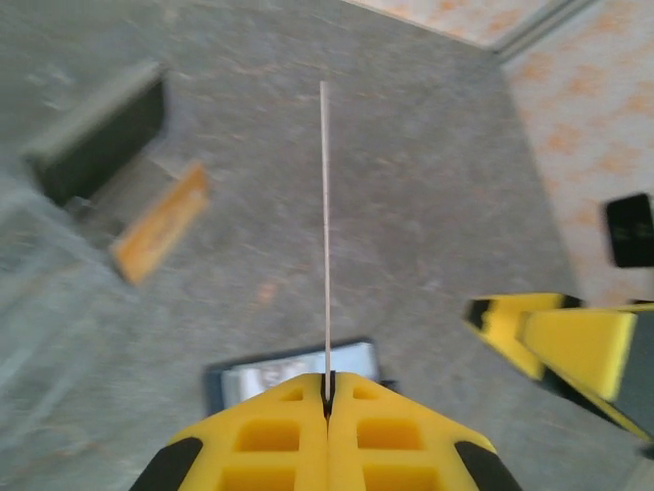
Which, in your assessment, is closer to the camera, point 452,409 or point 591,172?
point 452,409

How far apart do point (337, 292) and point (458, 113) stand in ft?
1.196

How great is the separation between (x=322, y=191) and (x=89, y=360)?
24.2cm

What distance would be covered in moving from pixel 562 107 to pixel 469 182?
0.299 m

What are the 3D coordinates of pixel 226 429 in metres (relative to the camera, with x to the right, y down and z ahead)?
(-0.016, 0.030, 0.066)

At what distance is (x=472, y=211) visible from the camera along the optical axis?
0.534 m

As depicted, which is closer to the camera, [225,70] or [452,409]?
[225,70]

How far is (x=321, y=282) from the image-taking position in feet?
1.197

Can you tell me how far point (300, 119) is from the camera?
406 millimetres

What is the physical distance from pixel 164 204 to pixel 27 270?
0.091 m

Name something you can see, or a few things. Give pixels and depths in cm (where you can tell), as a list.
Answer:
- orange card [160,221]: 26.2 cm
- card holder [274,373]: 30.7 cm
- white card [325,224]

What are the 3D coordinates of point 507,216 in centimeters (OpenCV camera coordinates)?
(26.9, -4.4, 58.0)

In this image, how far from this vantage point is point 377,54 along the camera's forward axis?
20.06 inches

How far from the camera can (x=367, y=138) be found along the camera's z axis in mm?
454

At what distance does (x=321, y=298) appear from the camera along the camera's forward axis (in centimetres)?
36.0

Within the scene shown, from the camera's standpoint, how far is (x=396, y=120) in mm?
494

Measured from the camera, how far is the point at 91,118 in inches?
7.59

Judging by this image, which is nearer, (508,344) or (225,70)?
(508,344)
